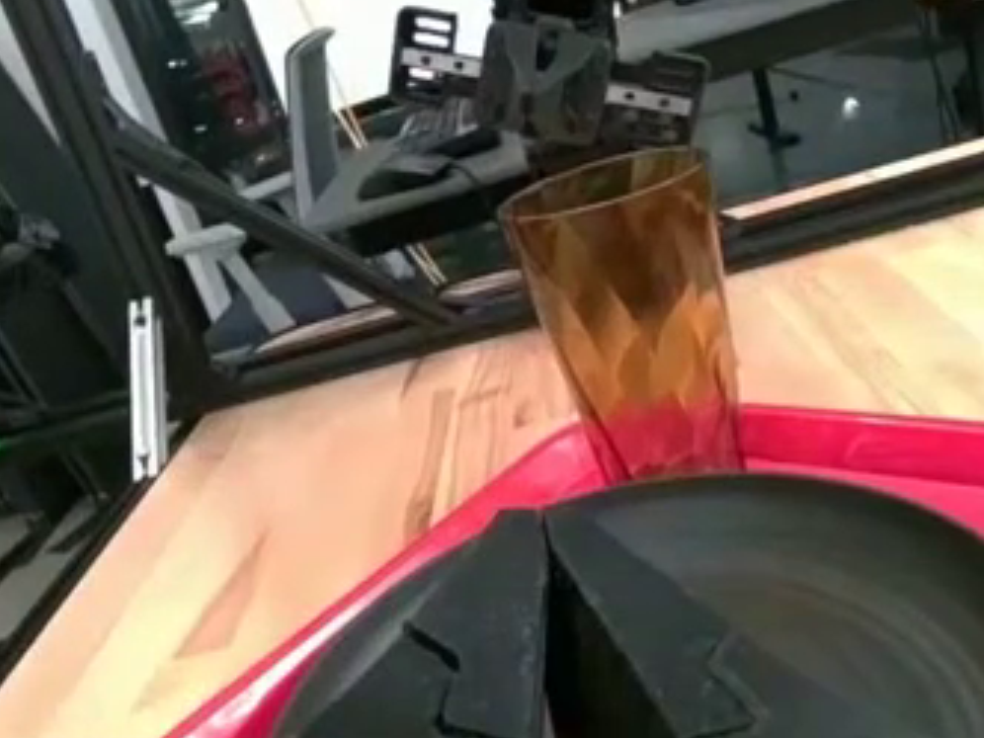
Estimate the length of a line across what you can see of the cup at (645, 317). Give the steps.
Physical span ≈ 8.0 cm
Endpoints: (546, 331), (725, 306)
Span in pixels = √((725 - 546)² + (331 - 306)²) = 181 px
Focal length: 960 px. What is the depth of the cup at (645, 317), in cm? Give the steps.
Distance = focal length × physical span / span in pixels = 960 × 8.0 / 181 = 42.4 cm
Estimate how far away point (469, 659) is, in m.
0.069
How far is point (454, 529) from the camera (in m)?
0.462
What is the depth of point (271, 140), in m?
3.513
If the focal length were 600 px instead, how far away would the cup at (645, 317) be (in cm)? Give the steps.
Distance = focal length × physical span / span in pixels = 600 × 8.0 / 181 = 26.5 cm
